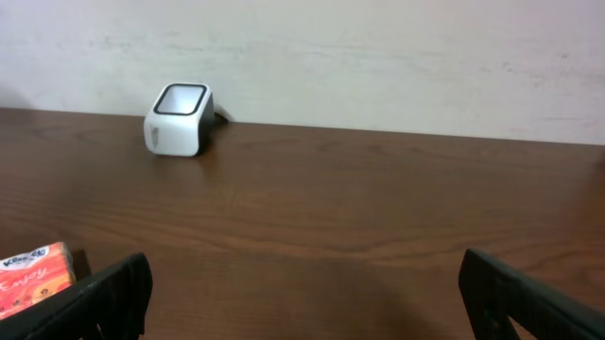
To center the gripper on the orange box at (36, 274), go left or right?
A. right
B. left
B. left
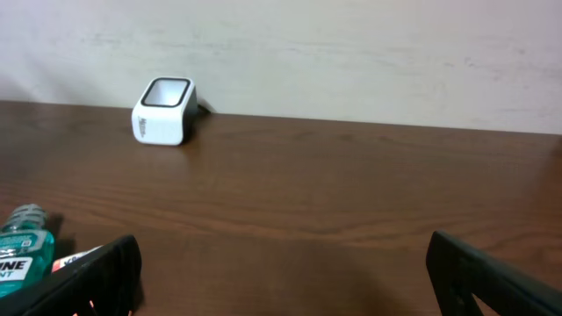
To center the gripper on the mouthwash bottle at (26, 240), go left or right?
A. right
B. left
B. left
